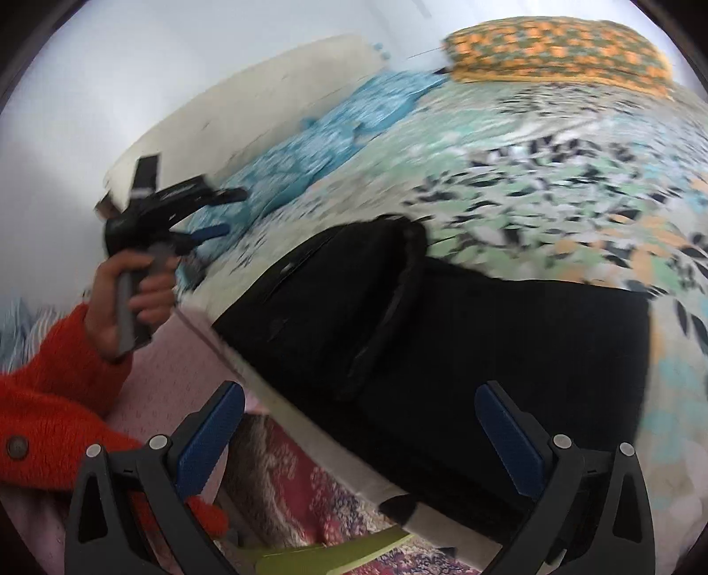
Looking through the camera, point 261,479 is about 26.8 inches away.
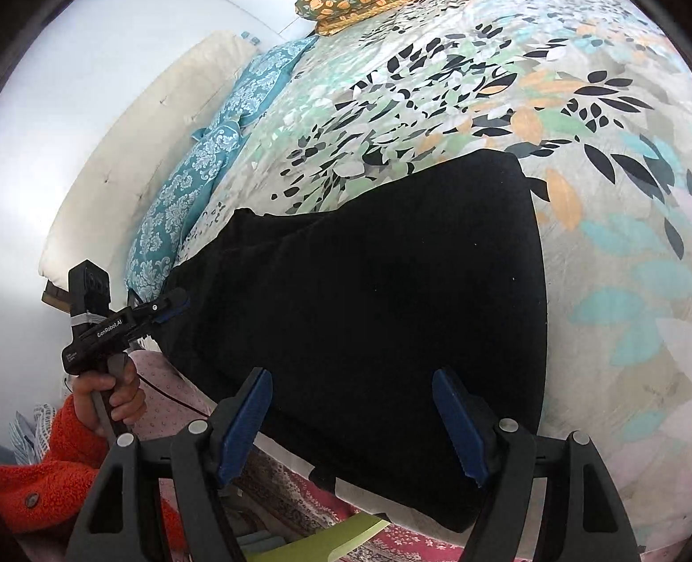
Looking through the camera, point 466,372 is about 4.4 inches away.
